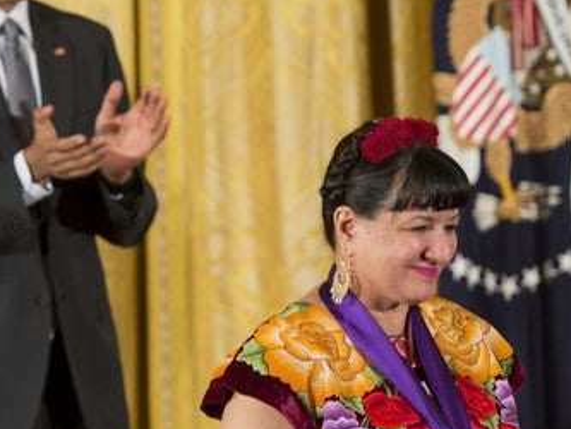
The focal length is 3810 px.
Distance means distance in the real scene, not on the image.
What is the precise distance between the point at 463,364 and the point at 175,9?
4.83 metres

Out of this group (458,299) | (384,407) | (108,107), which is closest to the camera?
(384,407)

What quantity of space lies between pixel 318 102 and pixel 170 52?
44 centimetres

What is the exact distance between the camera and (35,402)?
838 centimetres

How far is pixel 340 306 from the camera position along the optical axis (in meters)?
5.75

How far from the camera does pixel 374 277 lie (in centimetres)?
569

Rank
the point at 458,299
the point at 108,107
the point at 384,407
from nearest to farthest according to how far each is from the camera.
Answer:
1. the point at 384,407
2. the point at 108,107
3. the point at 458,299

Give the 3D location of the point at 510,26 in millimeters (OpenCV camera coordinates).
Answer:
(608, -509, 10331)

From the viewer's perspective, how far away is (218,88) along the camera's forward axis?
10.6m

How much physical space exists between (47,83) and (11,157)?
0.33 metres

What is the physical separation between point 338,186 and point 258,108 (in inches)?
196

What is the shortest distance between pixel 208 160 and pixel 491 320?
0.95 m

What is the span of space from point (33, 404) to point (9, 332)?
17cm

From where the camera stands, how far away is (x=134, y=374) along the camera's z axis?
1077 centimetres

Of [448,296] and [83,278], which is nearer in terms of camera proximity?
[83,278]

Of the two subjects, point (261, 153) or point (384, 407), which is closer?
point (384, 407)

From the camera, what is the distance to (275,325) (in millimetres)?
5697

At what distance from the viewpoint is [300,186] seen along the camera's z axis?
10.7m

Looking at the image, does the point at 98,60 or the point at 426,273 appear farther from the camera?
the point at 98,60

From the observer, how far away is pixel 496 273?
33.9 feet

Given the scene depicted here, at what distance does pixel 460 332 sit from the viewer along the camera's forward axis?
598 centimetres

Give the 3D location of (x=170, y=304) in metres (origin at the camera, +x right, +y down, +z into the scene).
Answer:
(-0.32, 0.25, 10.74)

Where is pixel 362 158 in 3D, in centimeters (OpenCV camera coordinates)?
(12, -8, 571)
